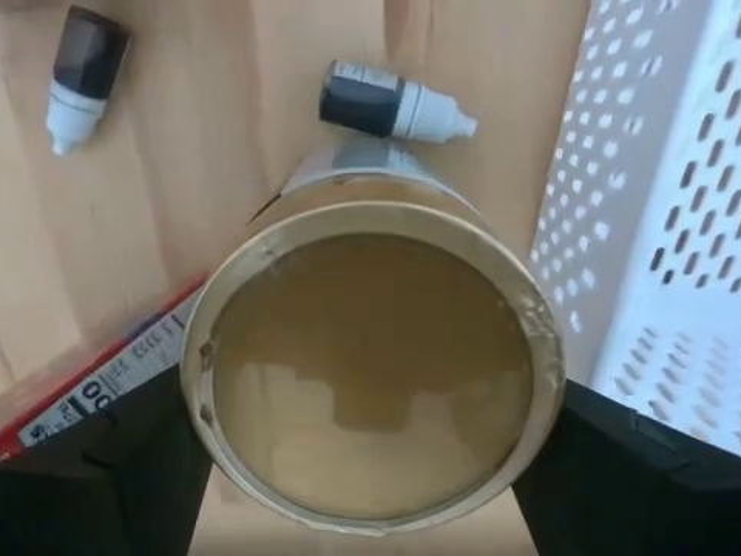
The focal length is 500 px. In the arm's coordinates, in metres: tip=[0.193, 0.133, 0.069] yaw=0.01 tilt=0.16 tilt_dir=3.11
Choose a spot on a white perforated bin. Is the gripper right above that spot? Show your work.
White perforated bin: pixel (692, 232)
Spot straight below the gripper: (364, 365)
Error right in the picture ≈ 0.103 m
Error up in the picture ≈ 0.014 m
Picture right, in the arm's axes = (cos(yaw), sin(yaw)) = (cos(0.01), sin(0.01)) = (1.000, 0.010)
Picture up, in the arm's axes = (-sin(yaw), cos(yaw)) = (-0.010, 1.000)
Move = error right · picture right + error up · picture up = 0.103 · (1.000, 0.010) + 0.014 · (-0.010, 1.000) = (0.103, 0.015) m
Target = tip + move = (0.193, 0.133) + (0.103, 0.015) = (0.296, 0.148) m
Distance to move = √(0.103² + 0.015²) = 0.104 m
Lined up (within 0.02 m)? 0.104 ≥ 0.02, so no
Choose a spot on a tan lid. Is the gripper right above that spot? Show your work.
Tan lid: pixel (369, 371)
Spot straight below the gripper: (364, 365)
Error right in the picture ≈ 0.002 m
Error up in the picture ≈ 0.015 m
Picture right, in the arm's axes = (cos(yaw), sin(yaw)) = (cos(0.01), sin(0.01)) = (1.000, 0.010)
Picture up, in the arm's axes = (-sin(yaw), cos(yaw)) = (-0.010, 1.000)
Move = error right · picture right + error up · picture up = 0.002 · (1.000, 0.010) + 0.015 · (-0.010, 1.000) = (0.002, 0.015) m
Target = tip + move = (0.193, 0.133) + (0.002, 0.015) = (0.195, 0.148) m
Distance to move = √(0.002² + 0.015²) = 0.015 m
Lined up (within 0.02 m)? 0.015 < 0.02, so yes
